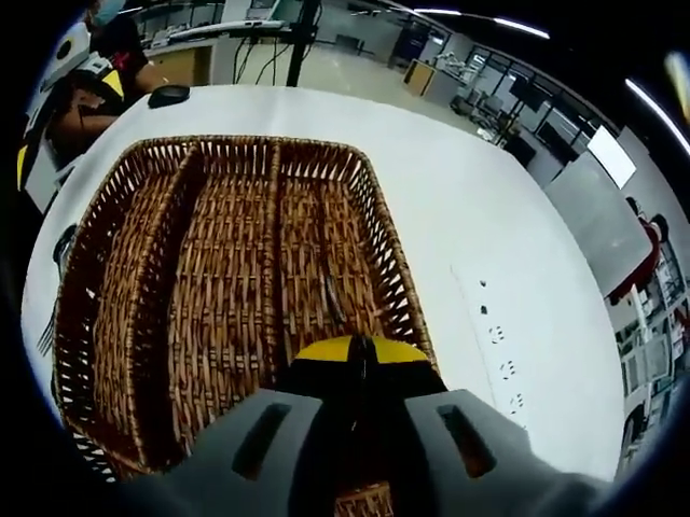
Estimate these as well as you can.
Q: For this image, determine the depth of the spot at pixel <479, 68>. (Unit: inches) Reply in plain English.
A: Roughly 135.5 inches.
Q: Could you tell me how far apart the thin utensil @ <334, 305> and the spot at pixel <471, 86> really are (inches)? Reply in plain English.
A: approx 226.4 inches
Q: Is the spot at pixel <502, 306> more in the foreground than the thin utensil @ <334, 305>? Return a boolean.
A: false
Q: Range to the spot at pixel <240, 376> (inches)? Reply in plain English.
A: 4.3 inches from the camera.
Q: Work out which of the spot at pixel <240, 386> and the spot at pixel <271, 121> is closer to the camera. Reply in plain English.
A: The spot at pixel <240, 386>.
Q: Depth of the spot at pixel <471, 86> from the viewer (inches)? Reply in plain English.
A: Somewhere near 150.0 inches.
Q: What depth does the camera see the spot at pixel <328, 310> at (inches)? Reply in plain English.
A: Estimated at 6.1 inches.
Q: Estimate how far the spot at pixel <479, 68> lies from the spot at pixel <271, 121> in the physical scene. (Unit: inches) Reply in plain English.
A: Best guess: 222.7 inches.
